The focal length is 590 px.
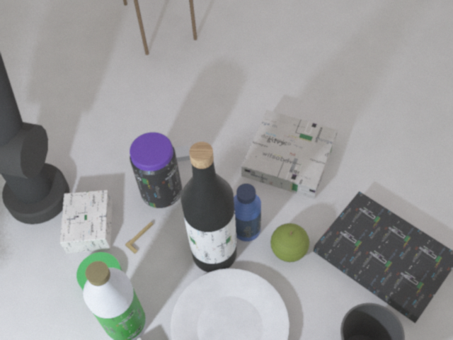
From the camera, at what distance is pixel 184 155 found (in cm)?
108.6

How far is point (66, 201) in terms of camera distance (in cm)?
100.9

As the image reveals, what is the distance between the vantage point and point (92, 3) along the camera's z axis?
134.1 centimetres

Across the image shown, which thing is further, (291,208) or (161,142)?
(291,208)

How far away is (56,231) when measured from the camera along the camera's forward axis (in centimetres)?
102.7

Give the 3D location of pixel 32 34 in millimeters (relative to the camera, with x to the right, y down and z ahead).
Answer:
(-428, -299, 1294)

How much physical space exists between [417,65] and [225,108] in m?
0.41

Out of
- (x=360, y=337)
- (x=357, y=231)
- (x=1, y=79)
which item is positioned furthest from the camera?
(x=357, y=231)

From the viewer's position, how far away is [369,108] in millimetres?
1147

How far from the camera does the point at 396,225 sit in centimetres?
97.9

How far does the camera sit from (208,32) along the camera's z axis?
4.187 ft

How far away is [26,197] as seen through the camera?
1.00m

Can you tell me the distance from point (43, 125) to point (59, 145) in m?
0.06

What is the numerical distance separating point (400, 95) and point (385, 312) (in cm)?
49.5

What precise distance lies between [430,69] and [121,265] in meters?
0.73

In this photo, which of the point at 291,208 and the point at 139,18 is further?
the point at 139,18

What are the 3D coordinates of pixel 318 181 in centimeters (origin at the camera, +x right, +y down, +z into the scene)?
(16.1, 2.0, 102.0)
